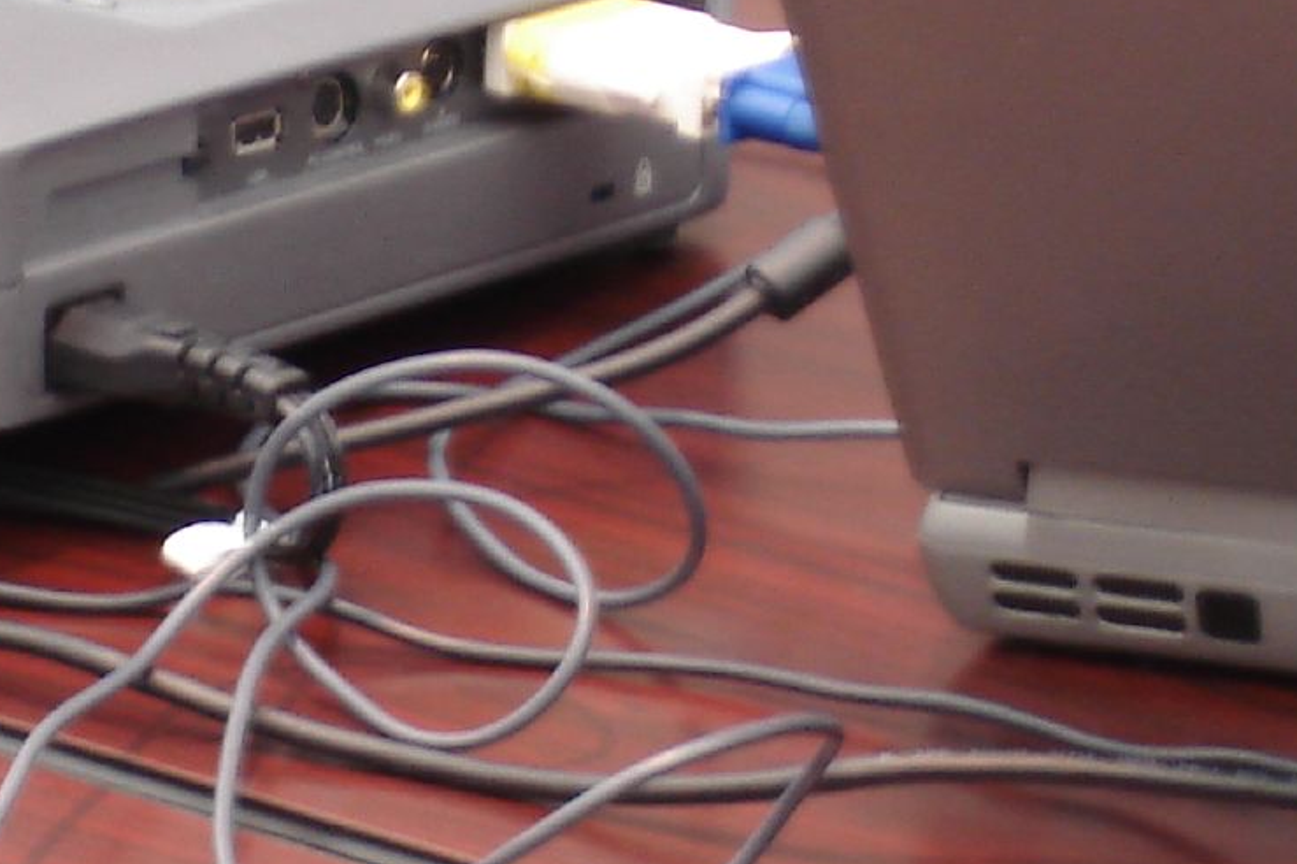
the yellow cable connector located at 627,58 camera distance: 1098 mm
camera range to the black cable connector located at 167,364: 1025 mm
